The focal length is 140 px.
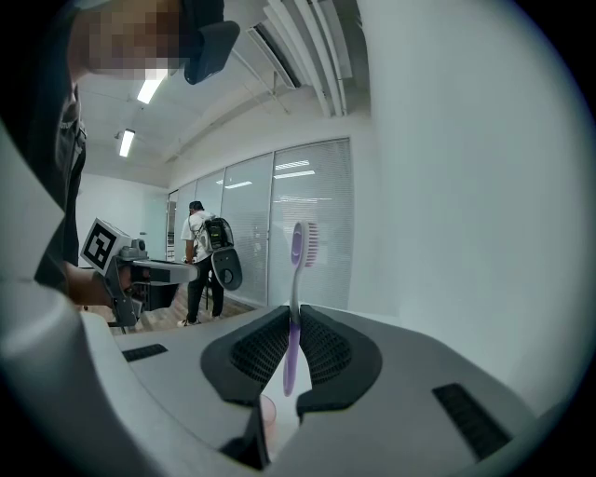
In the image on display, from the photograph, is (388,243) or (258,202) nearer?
(388,243)

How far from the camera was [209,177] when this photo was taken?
255.0cm

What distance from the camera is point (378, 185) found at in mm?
1314

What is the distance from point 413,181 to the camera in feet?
1.663

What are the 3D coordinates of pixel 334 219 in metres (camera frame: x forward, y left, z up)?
(1.555, -0.441, 0.205)

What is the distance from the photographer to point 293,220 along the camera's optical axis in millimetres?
1767

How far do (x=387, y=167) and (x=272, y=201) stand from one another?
1432 millimetres

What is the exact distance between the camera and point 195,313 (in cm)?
127.8

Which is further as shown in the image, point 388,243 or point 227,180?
point 227,180

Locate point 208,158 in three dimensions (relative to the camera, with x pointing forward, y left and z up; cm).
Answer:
(261.4, 196.3, 176.2)

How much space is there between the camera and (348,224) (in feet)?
4.889

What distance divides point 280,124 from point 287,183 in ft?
3.406

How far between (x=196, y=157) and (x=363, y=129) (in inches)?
148.59

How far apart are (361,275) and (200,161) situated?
12.989ft

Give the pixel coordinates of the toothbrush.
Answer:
[298, 251]

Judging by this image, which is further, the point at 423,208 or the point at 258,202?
the point at 258,202

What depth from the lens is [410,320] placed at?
44.5cm

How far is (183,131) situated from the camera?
7.544 ft
